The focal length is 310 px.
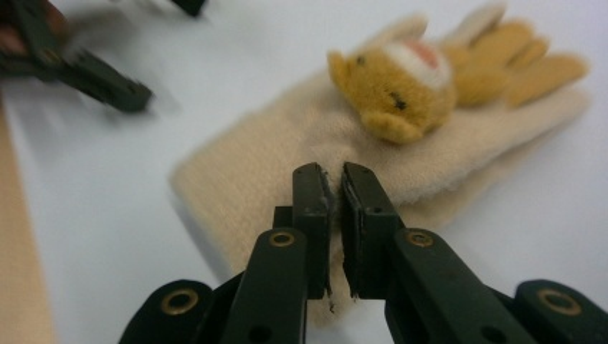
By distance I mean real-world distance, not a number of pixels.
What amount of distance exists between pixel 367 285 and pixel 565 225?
0.375 feet

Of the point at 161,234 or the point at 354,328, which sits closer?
the point at 354,328

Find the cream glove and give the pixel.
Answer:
(273, 156)

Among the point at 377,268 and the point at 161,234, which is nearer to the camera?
the point at 377,268

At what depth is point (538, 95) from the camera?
153mm

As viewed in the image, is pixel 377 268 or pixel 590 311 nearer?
pixel 590 311

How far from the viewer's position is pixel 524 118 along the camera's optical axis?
0.14 m

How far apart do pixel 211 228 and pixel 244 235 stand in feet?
0.07

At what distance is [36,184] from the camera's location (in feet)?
0.55

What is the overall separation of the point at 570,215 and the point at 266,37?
0.653 ft

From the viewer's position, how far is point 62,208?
159 mm

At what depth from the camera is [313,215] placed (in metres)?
0.08

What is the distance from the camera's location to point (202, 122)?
18.3 centimetres

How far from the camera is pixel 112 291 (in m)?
0.14

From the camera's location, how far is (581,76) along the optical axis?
0.525 ft

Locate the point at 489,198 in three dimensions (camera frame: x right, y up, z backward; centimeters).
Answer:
(8.2, -1.2, -13.7)

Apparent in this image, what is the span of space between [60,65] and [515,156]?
0.22 m

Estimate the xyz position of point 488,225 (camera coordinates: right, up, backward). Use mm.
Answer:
(82, -24, -137)
